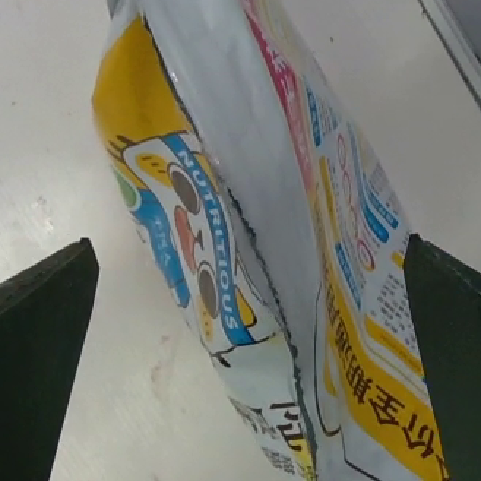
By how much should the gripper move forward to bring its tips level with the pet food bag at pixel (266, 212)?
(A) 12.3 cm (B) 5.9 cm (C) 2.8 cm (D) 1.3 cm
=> C
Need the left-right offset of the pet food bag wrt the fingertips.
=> right 0.4 cm
